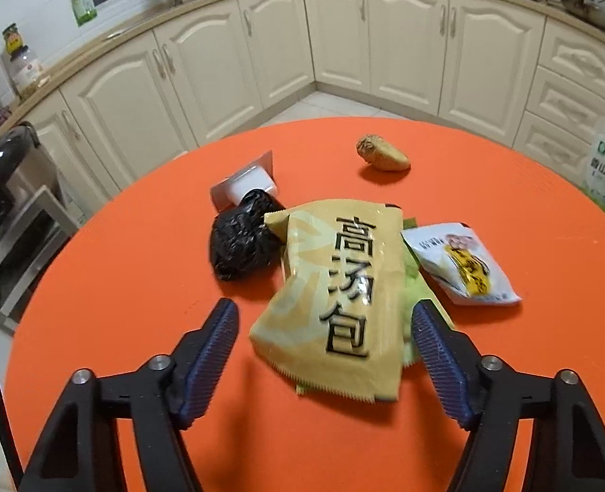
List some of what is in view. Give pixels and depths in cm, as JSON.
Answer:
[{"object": "white cup", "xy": [245, 186], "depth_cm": 18.4}, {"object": "round orange table", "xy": [563, 255], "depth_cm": 13.7}, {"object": "white snack packet", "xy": [463, 265], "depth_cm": 13.0}, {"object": "yellow soup packet", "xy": [339, 298], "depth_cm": 11.8}, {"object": "black crumpled bag", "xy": [240, 246], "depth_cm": 15.3}]

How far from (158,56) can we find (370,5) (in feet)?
3.224

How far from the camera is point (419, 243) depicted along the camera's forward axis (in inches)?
5.50

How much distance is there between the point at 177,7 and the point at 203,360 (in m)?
1.318

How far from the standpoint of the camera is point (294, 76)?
1.500 meters

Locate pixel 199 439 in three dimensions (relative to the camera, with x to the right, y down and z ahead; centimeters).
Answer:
(-5.3, 9.6, 11.6)

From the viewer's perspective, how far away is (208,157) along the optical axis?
0.808 ft

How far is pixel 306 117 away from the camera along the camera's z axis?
1526 millimetres

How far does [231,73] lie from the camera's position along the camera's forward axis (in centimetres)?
120.8

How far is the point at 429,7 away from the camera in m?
0.845

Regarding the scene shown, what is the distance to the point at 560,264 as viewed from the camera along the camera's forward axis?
0.442 feet

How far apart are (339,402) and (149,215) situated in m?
0.194

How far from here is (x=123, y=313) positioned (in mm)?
165

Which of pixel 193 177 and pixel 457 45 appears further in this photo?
pixel 457 45

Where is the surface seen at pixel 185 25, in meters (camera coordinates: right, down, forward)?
(-0.510, -0.901, 0.895)

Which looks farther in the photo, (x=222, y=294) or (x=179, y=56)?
(x=179, y=56)

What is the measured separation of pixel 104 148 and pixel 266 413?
1234mm

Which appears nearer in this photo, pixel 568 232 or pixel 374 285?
pixel 374 285
